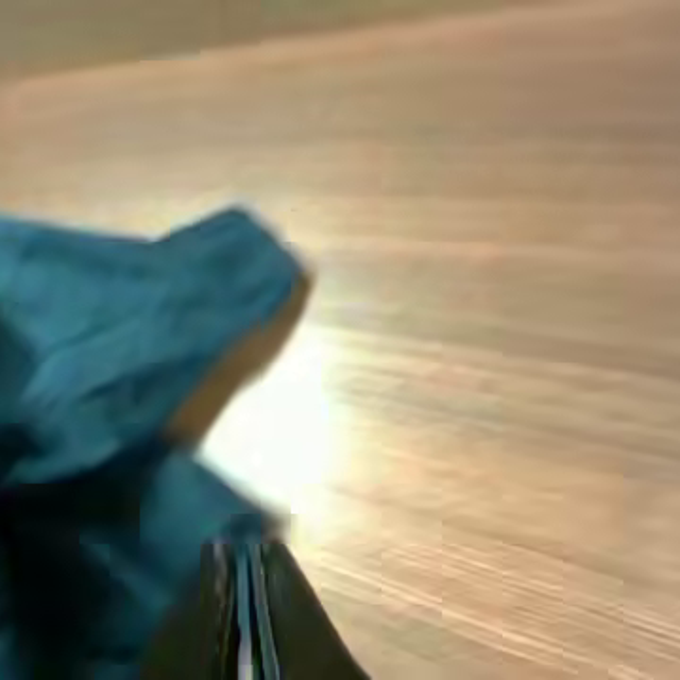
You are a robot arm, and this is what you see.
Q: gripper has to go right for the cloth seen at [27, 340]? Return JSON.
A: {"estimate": false}
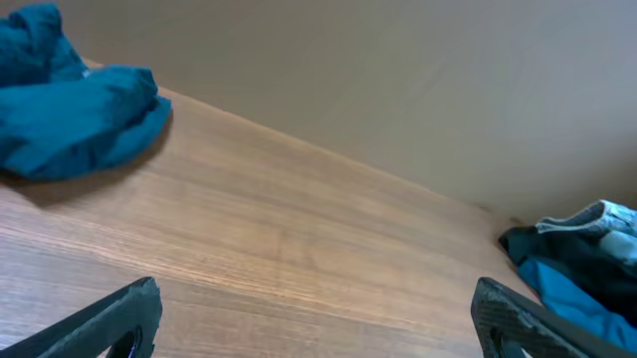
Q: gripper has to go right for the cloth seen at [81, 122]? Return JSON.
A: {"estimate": false}
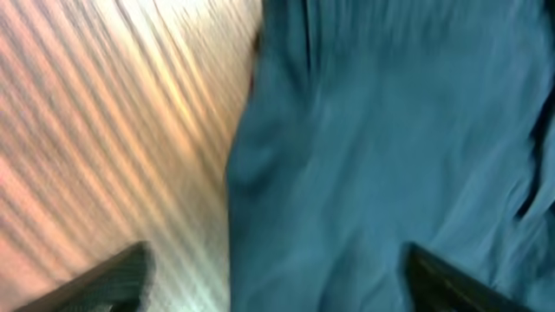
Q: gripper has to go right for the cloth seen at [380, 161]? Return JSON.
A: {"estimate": true}
